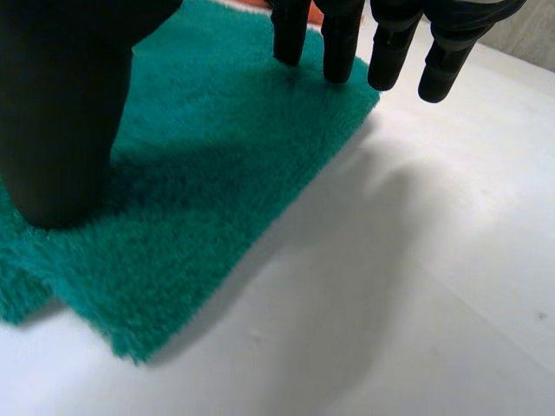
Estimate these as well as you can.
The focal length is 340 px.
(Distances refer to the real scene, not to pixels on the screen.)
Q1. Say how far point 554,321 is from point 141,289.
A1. Roughly 15.8 centimeters

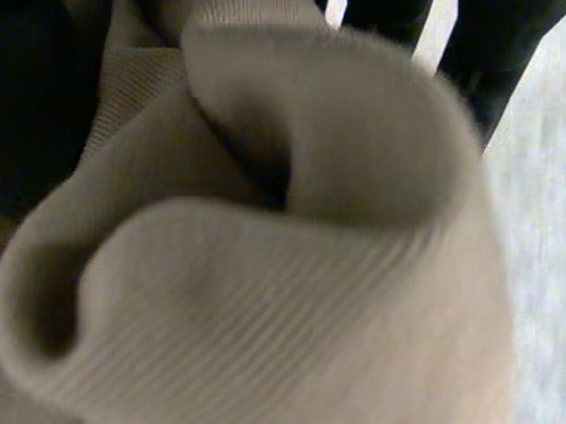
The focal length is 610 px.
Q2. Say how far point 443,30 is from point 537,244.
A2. Roughly 19.4 centimeters

